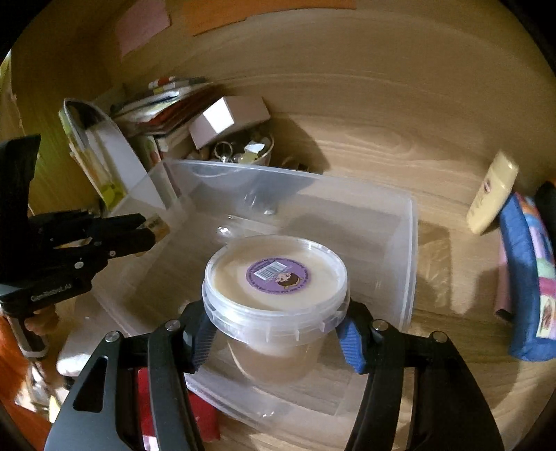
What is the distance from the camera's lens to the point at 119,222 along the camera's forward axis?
152 millimetres

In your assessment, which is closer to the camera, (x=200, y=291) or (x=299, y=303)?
(x=299, y=303)

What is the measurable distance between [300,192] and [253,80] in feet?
0.534

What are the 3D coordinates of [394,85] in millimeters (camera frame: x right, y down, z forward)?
(119, -145, 153)

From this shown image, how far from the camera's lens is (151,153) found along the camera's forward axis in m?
0.227

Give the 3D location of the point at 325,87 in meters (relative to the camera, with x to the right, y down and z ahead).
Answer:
(0.055, -0.155, 0.190)

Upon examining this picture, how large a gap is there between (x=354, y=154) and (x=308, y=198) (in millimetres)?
115

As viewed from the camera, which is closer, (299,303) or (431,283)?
(299,303)

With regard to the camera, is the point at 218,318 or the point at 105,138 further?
the point at 105,138

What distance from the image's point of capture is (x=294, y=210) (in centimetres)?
19.4

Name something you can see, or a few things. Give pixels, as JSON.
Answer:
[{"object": "cream tube", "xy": [490, 194]}, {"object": "clear plastic bin", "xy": [412, 243]}, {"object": "blue pouch", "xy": [528, 278]}]

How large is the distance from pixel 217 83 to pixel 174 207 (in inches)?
6.91

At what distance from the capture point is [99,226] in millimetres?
138

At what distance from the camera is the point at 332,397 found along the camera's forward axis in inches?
4.58

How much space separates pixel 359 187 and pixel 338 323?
3.84 inches

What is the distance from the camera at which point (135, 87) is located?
0.894ft

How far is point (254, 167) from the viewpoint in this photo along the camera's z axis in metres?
0.174

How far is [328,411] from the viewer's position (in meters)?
0.110
